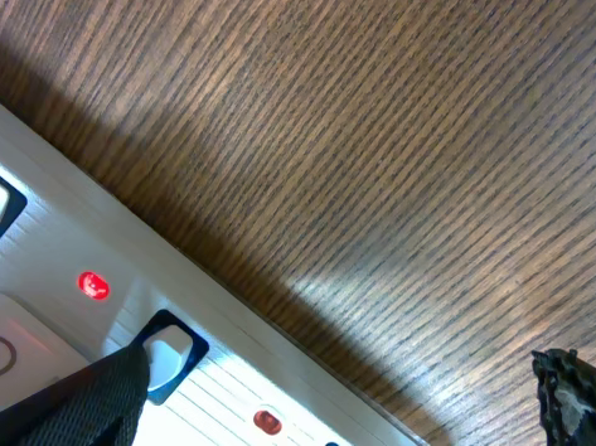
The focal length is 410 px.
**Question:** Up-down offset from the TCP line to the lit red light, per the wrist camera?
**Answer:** Up: 1.6 centimetres

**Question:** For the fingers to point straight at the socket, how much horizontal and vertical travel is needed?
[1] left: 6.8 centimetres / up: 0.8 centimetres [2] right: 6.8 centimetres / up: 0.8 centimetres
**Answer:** [1]

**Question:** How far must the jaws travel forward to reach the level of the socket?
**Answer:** 0.6 centimetres

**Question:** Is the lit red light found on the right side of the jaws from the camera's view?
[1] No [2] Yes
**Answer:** [1]

